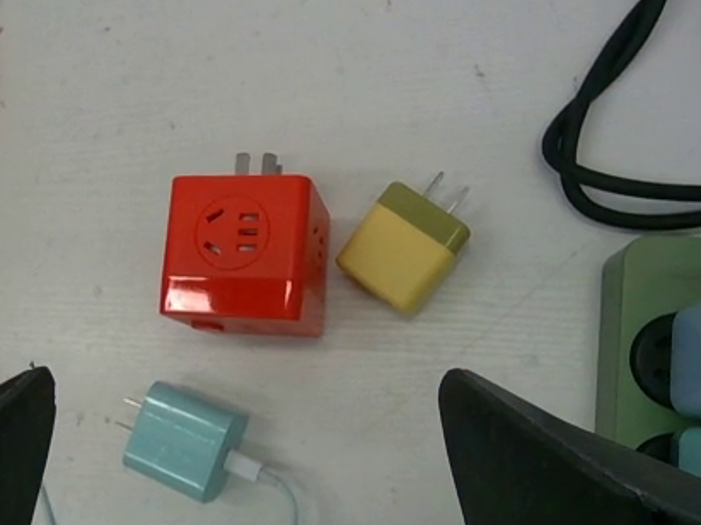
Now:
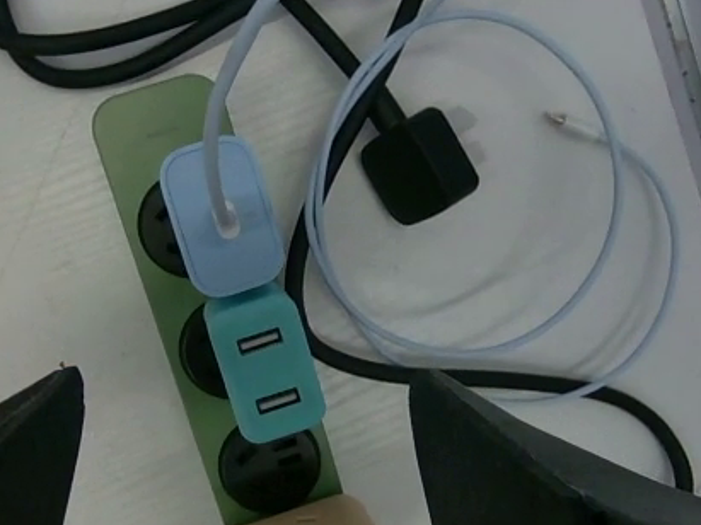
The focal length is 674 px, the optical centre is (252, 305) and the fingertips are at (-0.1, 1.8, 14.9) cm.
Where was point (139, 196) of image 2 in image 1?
[642, 322]
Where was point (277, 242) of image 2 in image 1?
out of view
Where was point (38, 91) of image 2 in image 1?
[568, 214]
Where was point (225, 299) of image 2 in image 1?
out of view
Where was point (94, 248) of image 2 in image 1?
[561, 353]
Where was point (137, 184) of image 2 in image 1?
[645, 311]
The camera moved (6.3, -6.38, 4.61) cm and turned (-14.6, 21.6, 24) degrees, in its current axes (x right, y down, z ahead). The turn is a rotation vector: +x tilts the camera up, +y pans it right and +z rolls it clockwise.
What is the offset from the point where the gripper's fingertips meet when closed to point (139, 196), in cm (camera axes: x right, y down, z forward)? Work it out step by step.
Match in image 1: (642, 322)
Lens distortion: small
Without the rotation = (642, 322) rotated by (14.6, -21.6, -24) degrees = (310, 59)
Parallax in x = 310 − 139 = 171 px
Pixels from centre = 310 − 252 = 58 px
Depth = (focal length × move right − pixels from centre × move ahead) / parallax = (674 × 6.3 − 58 × 4.61) / 171 = (4246.2 − 267.38) / 171 = 3978.82 / 171 = 23.3 cm
Right of the camera = (x − centre x) × depth / focal length = (139 − 252) × 23.3 / 674 = -3.9 cm
Down from the camera = (y − centre y) × depth / focal length = (196 − 305) × 23.3 / 674 = -3.8 cm
From the fingertips = (right, down, depth) − fingertips = (-3.9, -3.8, 23.3) − (-0.1, 1.8, 14.9) = (-3.8, -5.6, 8.4) cm
Is that point where the fingertips would close? no
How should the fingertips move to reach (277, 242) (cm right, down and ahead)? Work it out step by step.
Match in image 1: out of view, so can't triangulate
Depth by eye ≈ 18.8 cm
Right of the camera = (x − centre x) × depth / focal length = (277 − 252) × 18.8 / 674 = 0.7 cm
Down from the camera = (y − centre y) × depth / focal length = (242 − 305) × 18.8 / 674 = -1.8 cm
From the fingertips = (right, down, depth) − fingertips = (0.7, -1.8, 18.8) − (-0.1, 1.8, 14.9) = (0.8, -3.6, 3.9) cm
Is that point where the fingertips would close? no
